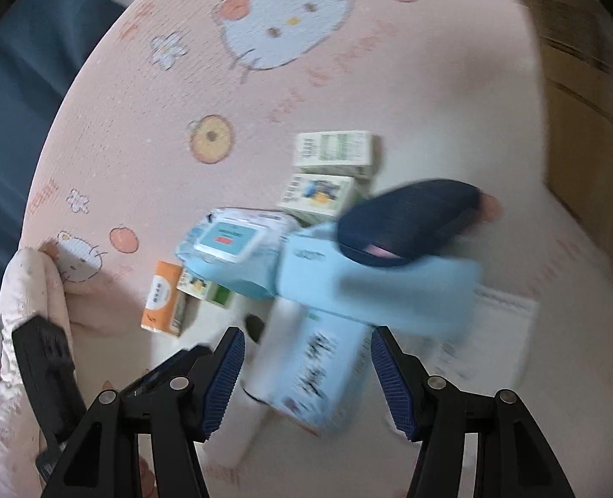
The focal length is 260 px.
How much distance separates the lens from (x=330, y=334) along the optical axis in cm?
19.3

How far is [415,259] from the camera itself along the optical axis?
0.140 meters

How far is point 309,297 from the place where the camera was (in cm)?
20.6

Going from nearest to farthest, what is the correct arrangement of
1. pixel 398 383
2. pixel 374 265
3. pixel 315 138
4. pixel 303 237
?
1. pixel 398 383
2. pixel 374 265
3. pixel 303 237
4. pixel 315 138

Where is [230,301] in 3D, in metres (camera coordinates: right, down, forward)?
(-0.108, 0.074, 0.356)

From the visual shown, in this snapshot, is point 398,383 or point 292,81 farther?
point 292,81

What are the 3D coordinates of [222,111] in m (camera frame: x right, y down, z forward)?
(-0.111, -0.184, 0.303)

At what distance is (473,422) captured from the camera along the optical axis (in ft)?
0.190

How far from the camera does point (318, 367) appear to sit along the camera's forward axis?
7.29 inches

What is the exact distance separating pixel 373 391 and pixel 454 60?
39.0 cm

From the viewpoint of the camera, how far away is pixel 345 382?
173mm

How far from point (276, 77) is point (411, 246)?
0.274m

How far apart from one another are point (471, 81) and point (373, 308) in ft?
1.037

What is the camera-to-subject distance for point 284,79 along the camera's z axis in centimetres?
28.0

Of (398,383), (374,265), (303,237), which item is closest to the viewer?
(398,383)

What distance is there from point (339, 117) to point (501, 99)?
8.39 inches

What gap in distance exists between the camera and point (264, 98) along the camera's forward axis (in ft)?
0.966

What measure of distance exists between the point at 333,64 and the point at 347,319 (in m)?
0.294

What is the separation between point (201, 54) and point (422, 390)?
0.392m

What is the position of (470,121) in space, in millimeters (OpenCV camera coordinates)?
(191, -151, 236)

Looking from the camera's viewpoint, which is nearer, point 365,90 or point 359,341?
point 359,341

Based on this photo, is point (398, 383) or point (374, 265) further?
point (374, 265)

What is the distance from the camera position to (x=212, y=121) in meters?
0.310
